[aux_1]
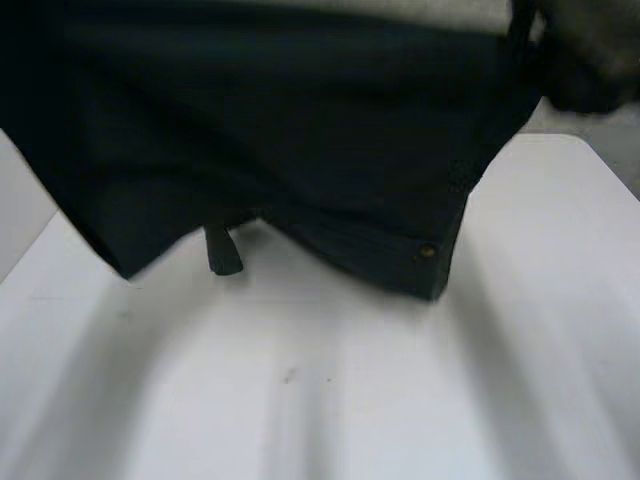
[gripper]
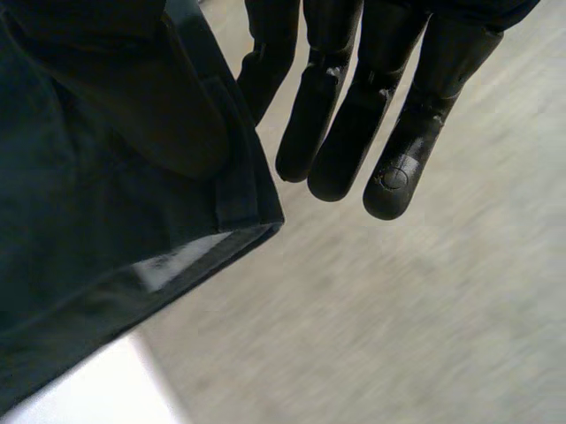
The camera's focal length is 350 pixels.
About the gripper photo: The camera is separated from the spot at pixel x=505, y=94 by 0.727 m.
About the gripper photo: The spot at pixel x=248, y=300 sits 0.723 m from the camera.
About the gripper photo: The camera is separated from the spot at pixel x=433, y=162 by 0.721 m.
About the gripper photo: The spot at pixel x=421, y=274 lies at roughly 0.676 m from the camera.
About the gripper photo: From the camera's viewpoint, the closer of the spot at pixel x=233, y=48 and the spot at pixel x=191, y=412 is the spot at pixel x=191, y=412.
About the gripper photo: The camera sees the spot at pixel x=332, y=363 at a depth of 0.666 m.
